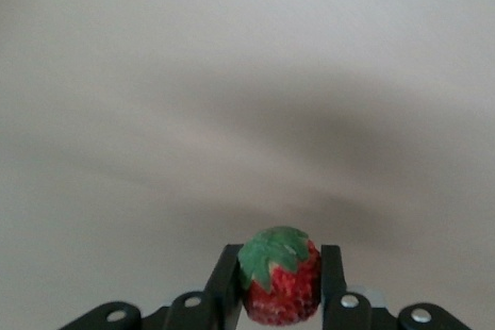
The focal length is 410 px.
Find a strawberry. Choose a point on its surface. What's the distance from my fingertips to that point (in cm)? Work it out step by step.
Where the fingertips would meet: at (280, 269), depth: about 16.4 cm
Strawberry: at (279, 275), depth: about 13.4 cm
Ahead = object depth - fingertip depth = 13.4 - 16.4 = -3.0 cm
Right of the fingertips: about 0.1 cm
Down from the fingertips: about -0.9 cm
Distance = sqrt(ahead^2 + right^2 + down^2) = sqrt((-3.0)^2 + 0.1^2 + (-0.9)^2) = 3.1 cm
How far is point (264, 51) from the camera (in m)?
0.230
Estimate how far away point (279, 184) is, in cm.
24.6
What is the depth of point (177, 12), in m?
0.229
